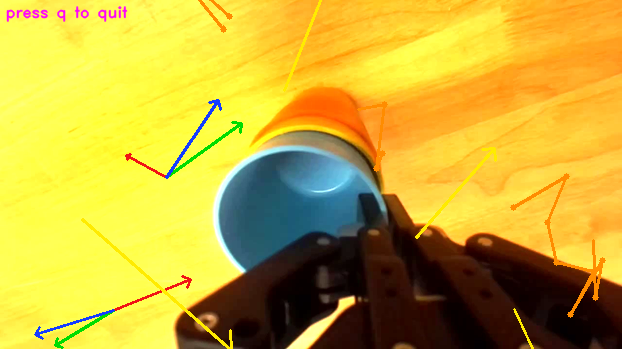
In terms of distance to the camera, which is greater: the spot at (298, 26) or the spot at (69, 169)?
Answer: the spot at (69, 169)
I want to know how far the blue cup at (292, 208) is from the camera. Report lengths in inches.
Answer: 8.6in
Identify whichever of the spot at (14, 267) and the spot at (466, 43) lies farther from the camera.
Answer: the spot at (14, 267)
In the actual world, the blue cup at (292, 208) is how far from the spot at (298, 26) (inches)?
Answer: 4.9in
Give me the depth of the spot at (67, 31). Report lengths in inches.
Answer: 9.8in
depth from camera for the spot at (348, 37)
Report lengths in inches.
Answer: 9.6in
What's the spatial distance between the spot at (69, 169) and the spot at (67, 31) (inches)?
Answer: 4.6in
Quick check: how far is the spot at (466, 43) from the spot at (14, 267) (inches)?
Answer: 18.1in
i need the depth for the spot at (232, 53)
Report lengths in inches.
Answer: 9.9in
